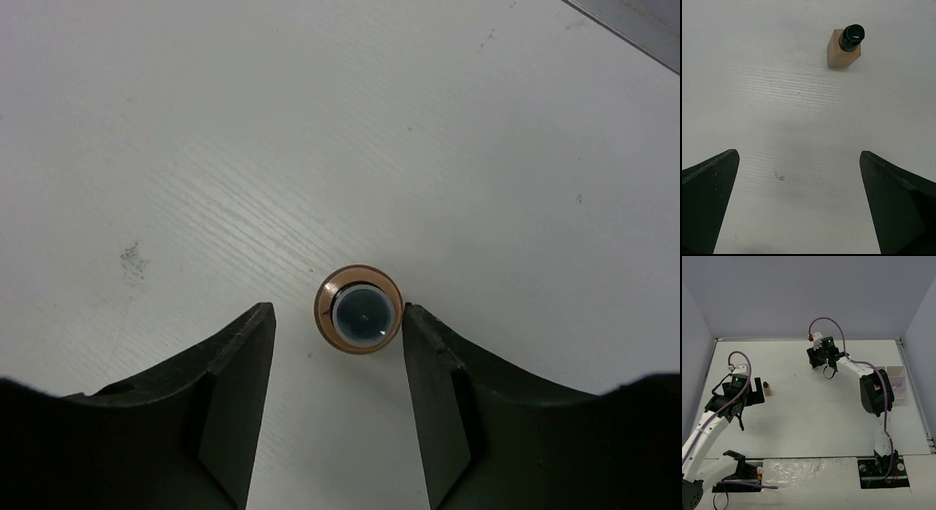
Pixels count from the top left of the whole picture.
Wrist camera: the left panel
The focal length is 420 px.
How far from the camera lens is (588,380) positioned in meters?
0.214

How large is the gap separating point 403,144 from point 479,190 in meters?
0.048

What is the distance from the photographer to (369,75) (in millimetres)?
230

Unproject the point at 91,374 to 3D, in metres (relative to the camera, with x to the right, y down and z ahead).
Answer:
(-0.128, 0.063, 0.217)

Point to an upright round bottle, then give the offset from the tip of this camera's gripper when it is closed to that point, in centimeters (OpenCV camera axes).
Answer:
(360, 308), offset (0.7, -0.4, -2.2)

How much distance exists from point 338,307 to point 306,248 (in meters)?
0.095

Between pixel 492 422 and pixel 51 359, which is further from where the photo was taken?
pixel 51 359

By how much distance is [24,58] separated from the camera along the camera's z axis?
23.2 cm

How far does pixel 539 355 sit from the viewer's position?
0.216m

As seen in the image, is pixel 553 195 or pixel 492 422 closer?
pixel 492 422

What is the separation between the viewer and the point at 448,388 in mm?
84

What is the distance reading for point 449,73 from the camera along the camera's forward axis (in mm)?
229

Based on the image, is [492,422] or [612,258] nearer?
[492,422]

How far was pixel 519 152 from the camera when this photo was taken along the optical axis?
0.738 feet

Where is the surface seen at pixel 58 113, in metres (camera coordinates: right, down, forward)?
(-0.154, -0.077, 0.229)

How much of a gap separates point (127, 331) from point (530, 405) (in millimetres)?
215

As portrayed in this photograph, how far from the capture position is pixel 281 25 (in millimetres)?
233

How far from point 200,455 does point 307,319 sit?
0.143 metres
